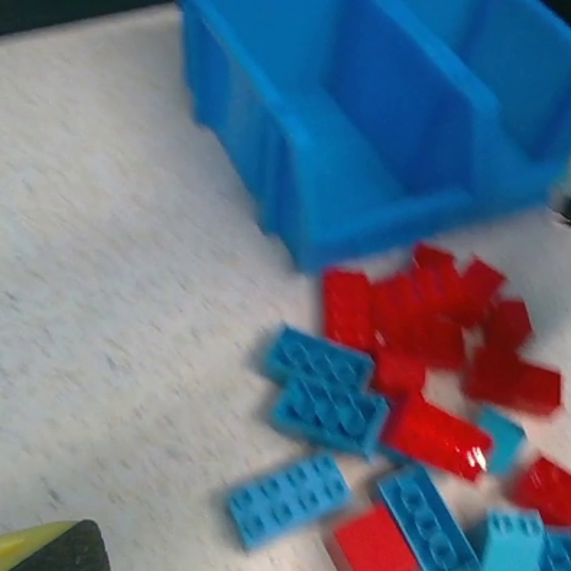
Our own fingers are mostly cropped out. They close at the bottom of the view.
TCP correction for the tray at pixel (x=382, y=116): Right: 0.1 inches, then up: 1.2 inches.
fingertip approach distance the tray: 17.6 inches.
